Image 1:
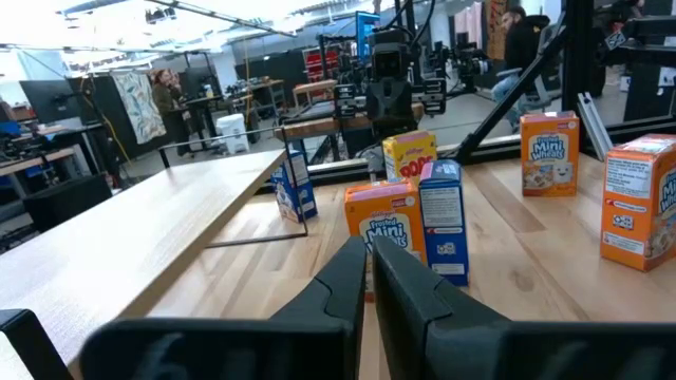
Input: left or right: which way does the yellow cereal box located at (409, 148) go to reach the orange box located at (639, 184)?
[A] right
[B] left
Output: [A]
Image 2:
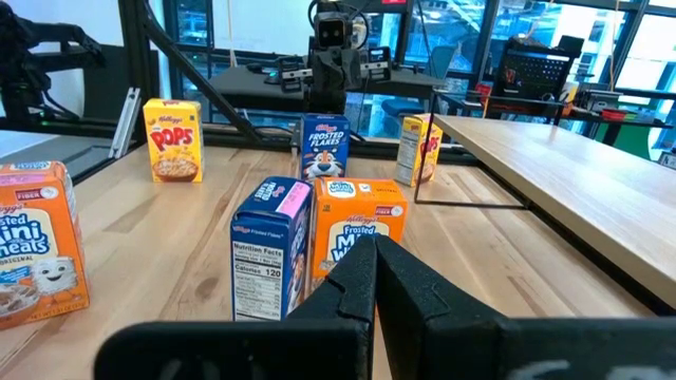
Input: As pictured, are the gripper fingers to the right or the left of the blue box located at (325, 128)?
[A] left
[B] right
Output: [B]
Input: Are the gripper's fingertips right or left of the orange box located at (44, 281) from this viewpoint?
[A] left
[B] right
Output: [B]
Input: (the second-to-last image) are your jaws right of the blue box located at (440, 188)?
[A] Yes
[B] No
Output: [B]
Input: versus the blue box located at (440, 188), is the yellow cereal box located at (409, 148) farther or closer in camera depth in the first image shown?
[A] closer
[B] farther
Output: [B]
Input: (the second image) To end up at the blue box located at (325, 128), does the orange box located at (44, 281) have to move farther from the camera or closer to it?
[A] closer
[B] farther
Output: [B]
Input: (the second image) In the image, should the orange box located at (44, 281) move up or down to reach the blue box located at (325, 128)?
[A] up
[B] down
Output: [A]
